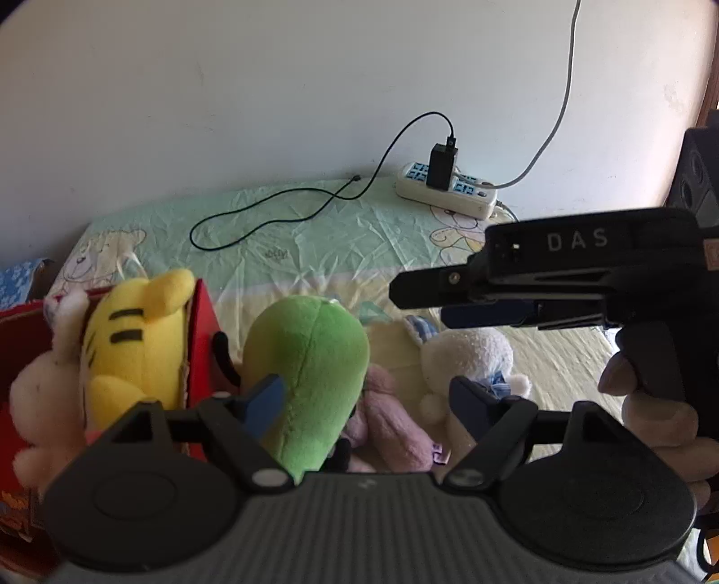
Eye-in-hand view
**Identify the one closer to the camera: pixel column 95, row 332 or pixel column 219, row 59.**
pixel column 95, row 332

**From the camera's point of view, is pixel column 442, row 145 more than 1000 millimetres away? Write 1 for yes and 0 for no.**
0

**Now find how far pixel column 364, row 76 is from pixel column 341, row 492. Roughly is fine. Write numbers in words.**
five hundred fifty-six millimetres

**Estimate the camera's range to pixel column 641, row 398. Roughly is fine. Write numbers in words.**
one hundred four millimetres

**How much extra depth does pixel column 364, row 76 have over pixel column 341, row 492? Roughly is fine. Write numbers in words.**
three hundred ninety-four millimetres

